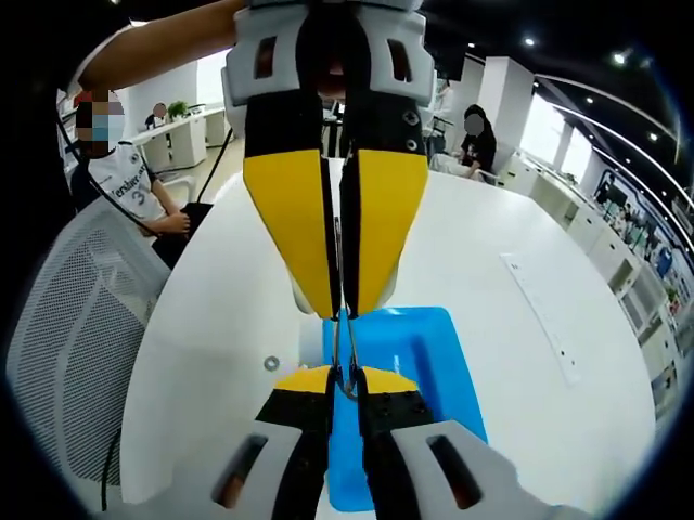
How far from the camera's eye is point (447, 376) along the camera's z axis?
18.0 centimetres

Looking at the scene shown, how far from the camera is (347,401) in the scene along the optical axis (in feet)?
0.59

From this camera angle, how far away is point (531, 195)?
2.11m

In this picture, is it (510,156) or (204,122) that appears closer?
(510,156)

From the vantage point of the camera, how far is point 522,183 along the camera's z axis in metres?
2.26

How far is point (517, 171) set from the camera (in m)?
2.33

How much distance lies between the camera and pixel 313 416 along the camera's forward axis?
6.2 centimetres

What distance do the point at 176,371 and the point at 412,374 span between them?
24.6 centimetres

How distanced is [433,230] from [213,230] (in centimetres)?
40.2

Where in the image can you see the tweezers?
[354,343]

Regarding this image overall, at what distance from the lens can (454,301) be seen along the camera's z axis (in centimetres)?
28.9

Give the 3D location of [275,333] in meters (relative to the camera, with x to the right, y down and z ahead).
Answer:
(-0.078, 0.074, 0.226)

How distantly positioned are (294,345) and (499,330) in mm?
265

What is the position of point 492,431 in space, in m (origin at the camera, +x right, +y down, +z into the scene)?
(0.151, 0.178, 0.155)

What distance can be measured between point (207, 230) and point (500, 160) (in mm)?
2311

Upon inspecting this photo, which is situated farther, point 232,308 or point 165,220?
point 165,220

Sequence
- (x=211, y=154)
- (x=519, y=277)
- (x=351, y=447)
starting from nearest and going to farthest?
(x=351, y=447)
(x=519, y=277)
(x=211, y=154)

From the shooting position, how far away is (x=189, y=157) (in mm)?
2411
